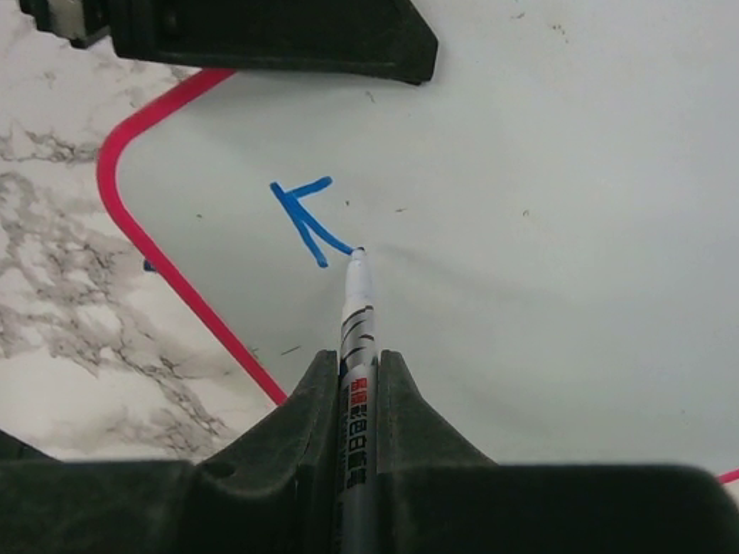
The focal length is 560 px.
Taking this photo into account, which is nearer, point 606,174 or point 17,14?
point 606,174

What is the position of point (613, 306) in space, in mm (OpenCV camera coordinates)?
(99, 12, 222)

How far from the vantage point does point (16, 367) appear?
44.1cm

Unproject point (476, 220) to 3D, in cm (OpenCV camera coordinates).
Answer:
(3.9, -2.0, 20.2)

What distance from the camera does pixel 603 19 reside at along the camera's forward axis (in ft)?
0.565

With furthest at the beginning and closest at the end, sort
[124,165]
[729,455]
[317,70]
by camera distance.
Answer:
1. [729,455]
2. [124,165]
3. [317,70]

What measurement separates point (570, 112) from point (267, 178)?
0.103m

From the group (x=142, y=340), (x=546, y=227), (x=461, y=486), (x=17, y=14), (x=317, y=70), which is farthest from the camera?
(x=17, y=14)

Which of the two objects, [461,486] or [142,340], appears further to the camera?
[142,340]

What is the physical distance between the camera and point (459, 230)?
203mm

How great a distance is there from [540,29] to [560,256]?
82 millimetres

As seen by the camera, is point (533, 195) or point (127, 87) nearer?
point (533, 195)

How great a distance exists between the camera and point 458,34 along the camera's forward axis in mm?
171

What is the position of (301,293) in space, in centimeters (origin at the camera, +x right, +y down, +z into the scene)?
(-2.5, 0.6, 21.1)

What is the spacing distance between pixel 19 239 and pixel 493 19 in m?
0.429

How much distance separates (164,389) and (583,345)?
0.292 m

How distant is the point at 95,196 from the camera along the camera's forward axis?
434 mm

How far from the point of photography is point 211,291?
20.7cm

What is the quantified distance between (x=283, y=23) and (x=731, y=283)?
19.6cm

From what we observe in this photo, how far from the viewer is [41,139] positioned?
0.457m

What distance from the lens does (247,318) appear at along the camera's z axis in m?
0.214

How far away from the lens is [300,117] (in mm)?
179
